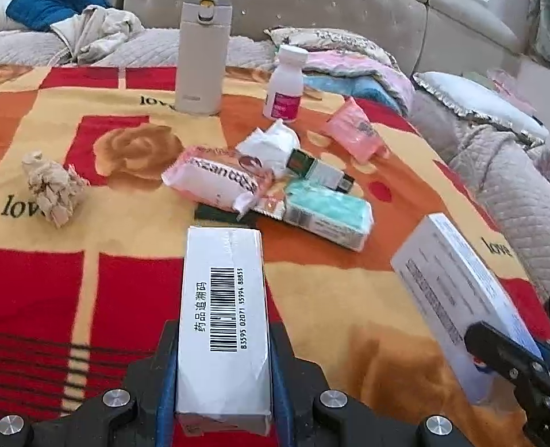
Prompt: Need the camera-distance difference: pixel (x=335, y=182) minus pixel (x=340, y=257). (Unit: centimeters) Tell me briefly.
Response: 5.1 cm behind.

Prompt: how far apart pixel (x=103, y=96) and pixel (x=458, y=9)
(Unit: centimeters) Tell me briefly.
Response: I get 197.6 cm.

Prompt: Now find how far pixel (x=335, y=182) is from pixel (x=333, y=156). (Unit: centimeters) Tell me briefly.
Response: roughly 10.0 cm

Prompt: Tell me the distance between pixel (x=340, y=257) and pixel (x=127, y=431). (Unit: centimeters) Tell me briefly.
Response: Around 25.2 cm, point to point.

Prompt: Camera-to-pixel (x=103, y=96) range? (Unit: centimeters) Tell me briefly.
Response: Maybe 44.0 cm.

